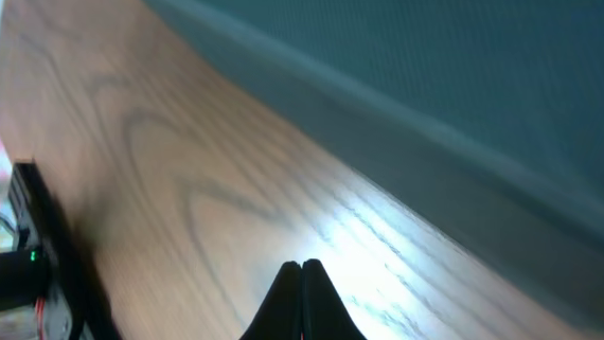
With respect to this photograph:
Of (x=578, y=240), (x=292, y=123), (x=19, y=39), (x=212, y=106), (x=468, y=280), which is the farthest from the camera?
(x=19, y=39)

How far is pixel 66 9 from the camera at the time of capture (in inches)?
16.61

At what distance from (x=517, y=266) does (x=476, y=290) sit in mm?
19

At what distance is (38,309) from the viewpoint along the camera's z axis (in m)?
0.354

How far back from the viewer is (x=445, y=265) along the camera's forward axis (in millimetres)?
141

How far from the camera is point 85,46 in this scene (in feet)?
1.245

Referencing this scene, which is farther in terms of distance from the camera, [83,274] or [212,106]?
[83,274]

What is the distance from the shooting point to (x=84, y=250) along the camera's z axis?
367mm

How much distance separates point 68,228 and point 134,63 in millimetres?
224

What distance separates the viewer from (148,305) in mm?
281

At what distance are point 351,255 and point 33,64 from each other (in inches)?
22.80

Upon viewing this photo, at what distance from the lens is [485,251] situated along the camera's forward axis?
0.131 meters

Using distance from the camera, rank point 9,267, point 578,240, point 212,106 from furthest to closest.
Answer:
1. point 9,267
2. point 212,106
3. point 578,240

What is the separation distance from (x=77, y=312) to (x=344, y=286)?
28.1 centimetres

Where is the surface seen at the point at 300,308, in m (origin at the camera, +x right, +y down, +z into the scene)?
(0.000, 0.028, 0.070)

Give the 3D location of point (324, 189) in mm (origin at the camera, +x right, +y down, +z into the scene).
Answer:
(12, 10, 178)

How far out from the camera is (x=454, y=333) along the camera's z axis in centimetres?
13.8

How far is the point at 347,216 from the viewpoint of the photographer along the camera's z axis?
0.170m

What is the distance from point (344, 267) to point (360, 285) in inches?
0.44

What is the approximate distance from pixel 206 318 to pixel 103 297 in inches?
6.47

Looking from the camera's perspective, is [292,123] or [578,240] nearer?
[578,240]

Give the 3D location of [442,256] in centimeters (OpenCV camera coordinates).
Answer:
(5.7, 3.5, 14.2)

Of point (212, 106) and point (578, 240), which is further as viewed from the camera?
point (212, 106)
